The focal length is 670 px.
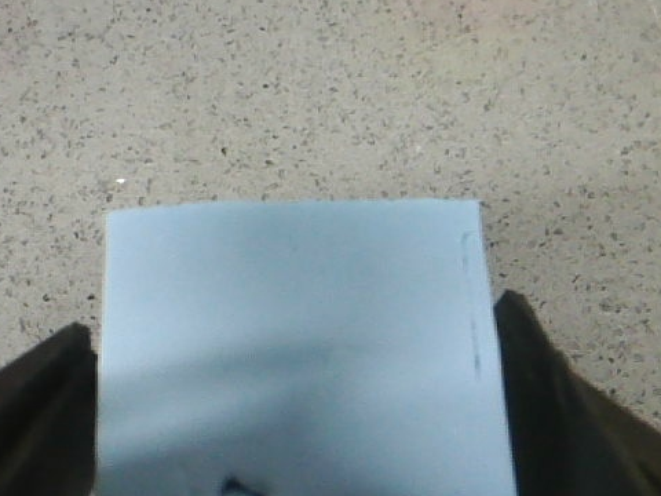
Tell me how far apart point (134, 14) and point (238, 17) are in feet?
0.126

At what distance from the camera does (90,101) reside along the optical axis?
0.235m

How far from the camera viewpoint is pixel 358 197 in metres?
0.233

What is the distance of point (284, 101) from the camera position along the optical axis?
24.1 cm

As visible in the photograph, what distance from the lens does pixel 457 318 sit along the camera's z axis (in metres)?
0.100

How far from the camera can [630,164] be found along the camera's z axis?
24.5 centimetres

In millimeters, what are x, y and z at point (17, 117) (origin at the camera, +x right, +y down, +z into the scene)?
(-108, -45, 231)

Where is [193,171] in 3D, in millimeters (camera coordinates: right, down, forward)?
(-47, -26, 231)

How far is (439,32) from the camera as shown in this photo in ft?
0.835

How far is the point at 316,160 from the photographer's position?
9.27 inches

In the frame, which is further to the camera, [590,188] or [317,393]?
[590,188]

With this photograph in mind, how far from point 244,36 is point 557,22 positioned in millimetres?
119

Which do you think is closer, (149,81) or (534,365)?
(534,365)

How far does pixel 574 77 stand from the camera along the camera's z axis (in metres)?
0.253

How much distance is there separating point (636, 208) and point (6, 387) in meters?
0.216

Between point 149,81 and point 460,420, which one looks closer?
point 460,420

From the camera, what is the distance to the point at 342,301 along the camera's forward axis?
9.9cm

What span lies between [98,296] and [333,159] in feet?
0.300

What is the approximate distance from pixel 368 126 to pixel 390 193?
0.087 feet

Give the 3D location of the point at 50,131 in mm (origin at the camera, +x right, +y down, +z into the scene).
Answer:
(-97, -40, 230)

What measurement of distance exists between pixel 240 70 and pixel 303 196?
0.175 feet
